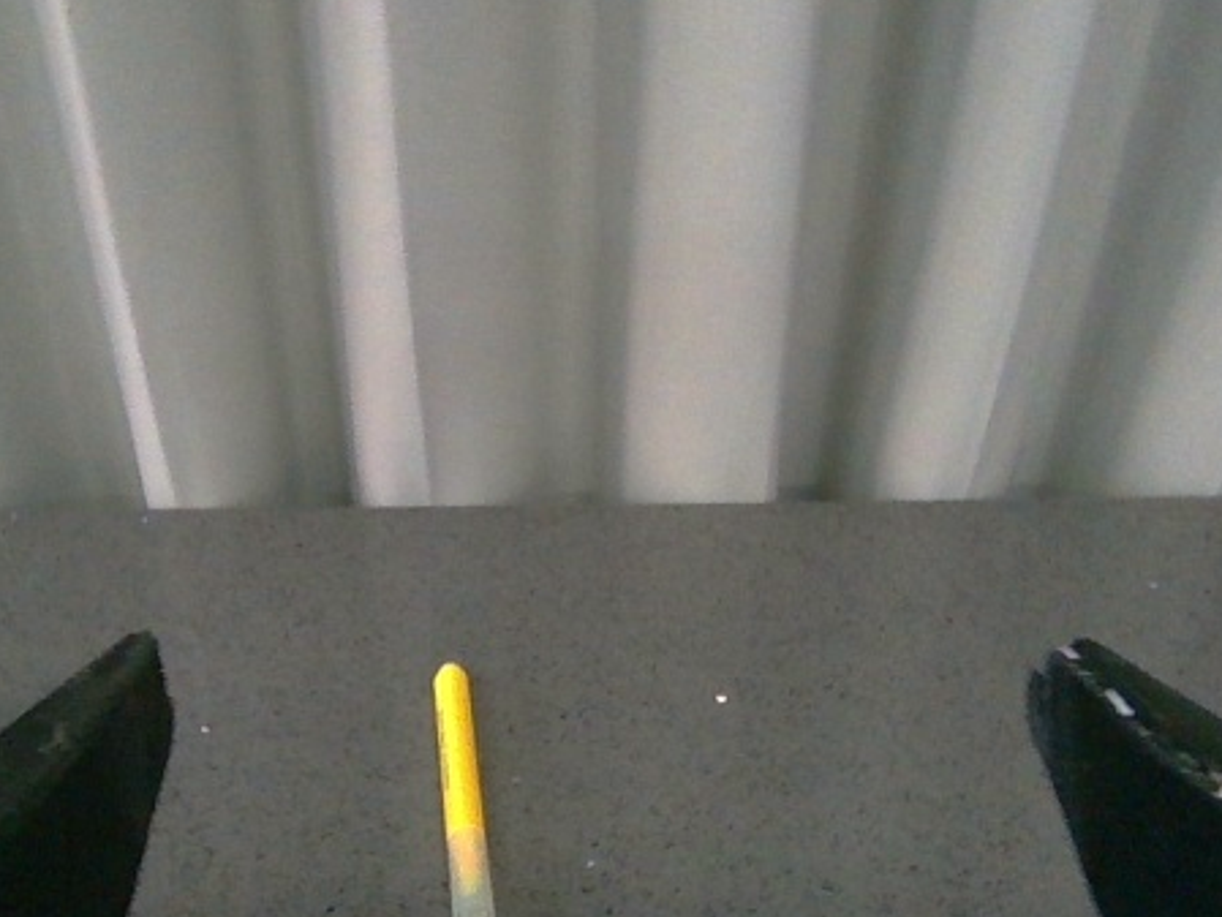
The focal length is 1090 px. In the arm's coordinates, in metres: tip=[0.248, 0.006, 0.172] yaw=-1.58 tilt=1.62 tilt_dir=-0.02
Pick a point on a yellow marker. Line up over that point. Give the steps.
Yellow marker: pixel (464, 793)
Going straight down, the gripper lands: below the picture
Gap right in the picture ≈ -0.029 m
Gap up in the picture ≈ 0.249 m
Picture right, in the arm's axes = (cos(yaw), sin(yaw)) = (cos(-1.58), sin(-1.58)) = (-0.009, -1.000)
Picture up, in the arm's axes = (-sin(yaw), cos(yaw)) = (1.000, -0.009)
Move = gap right × picture right + gap up × picture up = -0.029 × (-0.009, -1.000) + 0.249 × (1.000, -0.009) = (0.249, 0.027) m
Target = tip + move = (0.248, 0.006) + (0.249, 0.027) = (0.497, 0.033) m
Distance to move = √(0.249² + 0.027²) = 0.250 m
Already lined up (within 0.02 m)? 0.250 ≥ 0.02, so no
